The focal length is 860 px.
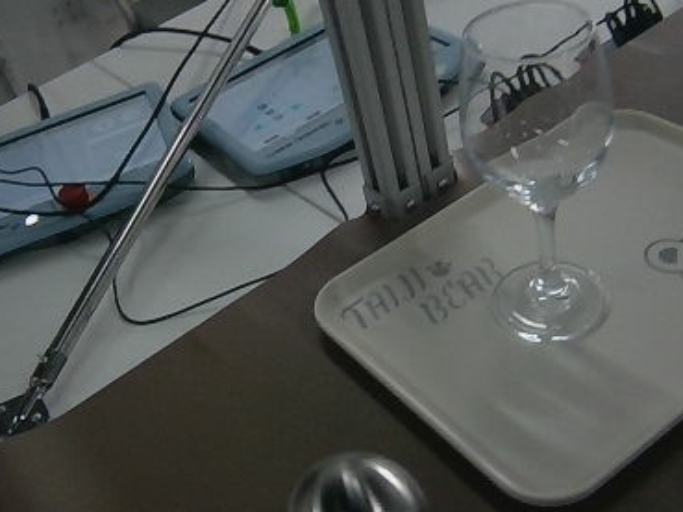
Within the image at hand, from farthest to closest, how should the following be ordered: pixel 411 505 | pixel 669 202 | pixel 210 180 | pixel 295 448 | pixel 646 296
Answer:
pixel 210 180
pixel 669 202
pixel 646 296
pixel 295 448
pixel 411 505

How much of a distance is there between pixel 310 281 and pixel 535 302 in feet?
0.512

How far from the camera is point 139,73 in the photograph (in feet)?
3.645

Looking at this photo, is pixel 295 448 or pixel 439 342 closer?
pixel 295 448

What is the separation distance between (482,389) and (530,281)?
0.084m

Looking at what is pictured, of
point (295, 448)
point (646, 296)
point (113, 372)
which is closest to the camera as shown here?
point (295, 448)

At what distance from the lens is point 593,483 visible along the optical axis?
43.7 cm

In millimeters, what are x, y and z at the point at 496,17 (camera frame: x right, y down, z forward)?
(78, -120, 437)

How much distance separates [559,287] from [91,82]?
78.2 centimetres

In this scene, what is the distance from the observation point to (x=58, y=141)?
0.992m

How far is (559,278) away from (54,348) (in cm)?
40.8

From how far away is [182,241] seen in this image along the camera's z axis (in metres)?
0.831

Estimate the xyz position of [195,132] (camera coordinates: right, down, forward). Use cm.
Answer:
(-14.9, -12.6, 86.8)

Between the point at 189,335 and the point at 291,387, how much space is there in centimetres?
9.4

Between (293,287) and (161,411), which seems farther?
(293,287)

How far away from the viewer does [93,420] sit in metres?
0.546

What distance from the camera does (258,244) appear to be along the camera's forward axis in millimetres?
801

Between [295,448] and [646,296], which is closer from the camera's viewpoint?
[295,448]

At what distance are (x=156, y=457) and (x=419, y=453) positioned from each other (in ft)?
0.520

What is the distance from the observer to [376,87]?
575 millimetres

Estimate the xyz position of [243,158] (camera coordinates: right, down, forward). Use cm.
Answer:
(-10.1, -10.1, 88.5)

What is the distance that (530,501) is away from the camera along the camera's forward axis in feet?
1.439

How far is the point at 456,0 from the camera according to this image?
111.6cm
